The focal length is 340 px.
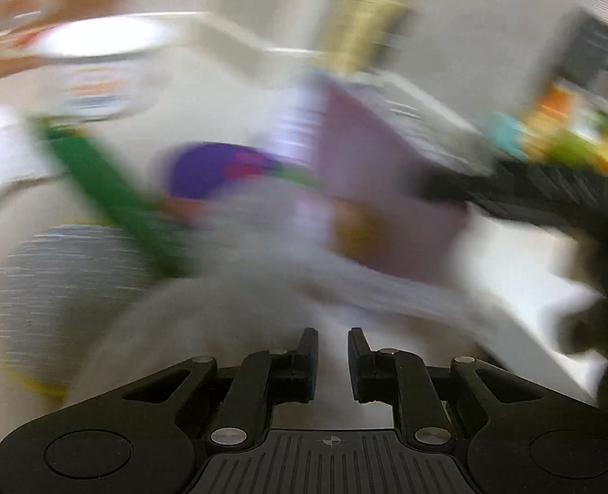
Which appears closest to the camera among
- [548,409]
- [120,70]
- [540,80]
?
[548,409]

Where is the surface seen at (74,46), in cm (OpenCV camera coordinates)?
(-26.0, -22.0, 27.1)

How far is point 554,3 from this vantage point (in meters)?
0.288

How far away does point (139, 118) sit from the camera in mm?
307

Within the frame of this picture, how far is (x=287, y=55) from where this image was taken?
42.5 cm

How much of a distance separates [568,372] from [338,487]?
0.343 metres

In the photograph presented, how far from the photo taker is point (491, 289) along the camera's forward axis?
301 mm

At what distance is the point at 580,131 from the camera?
43.4cm

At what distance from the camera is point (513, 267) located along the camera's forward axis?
345 mm

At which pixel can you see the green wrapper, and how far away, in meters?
(112, 197), 0.201 meters

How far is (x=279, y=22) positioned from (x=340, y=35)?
8.4cm

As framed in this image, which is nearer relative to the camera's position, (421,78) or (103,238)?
(103,238)

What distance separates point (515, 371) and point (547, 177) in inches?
11.18

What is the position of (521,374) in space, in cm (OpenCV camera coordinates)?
(22.4, 13.3, 29.1)

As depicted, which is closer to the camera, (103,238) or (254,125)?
(103,238)

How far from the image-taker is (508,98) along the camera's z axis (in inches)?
15.75

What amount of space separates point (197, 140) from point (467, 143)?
0.374 meters

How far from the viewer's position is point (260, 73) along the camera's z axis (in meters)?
0.417

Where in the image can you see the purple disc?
(209, 170)
